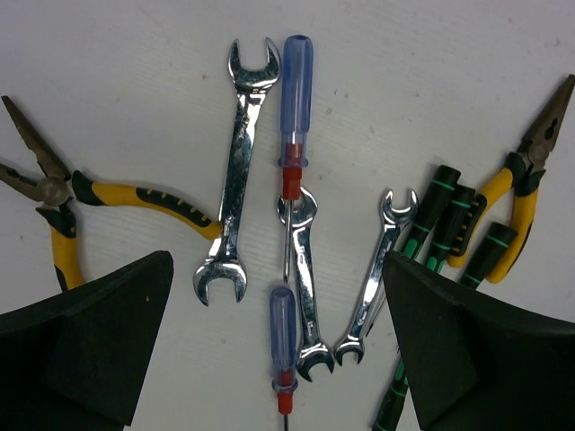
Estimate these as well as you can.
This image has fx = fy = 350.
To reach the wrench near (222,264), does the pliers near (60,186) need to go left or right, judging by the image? Right
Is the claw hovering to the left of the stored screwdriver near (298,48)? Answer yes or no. Yes
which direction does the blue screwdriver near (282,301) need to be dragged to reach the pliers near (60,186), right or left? Left
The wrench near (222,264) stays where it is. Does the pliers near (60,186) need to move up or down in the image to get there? Down
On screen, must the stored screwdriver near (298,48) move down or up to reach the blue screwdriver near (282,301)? Down
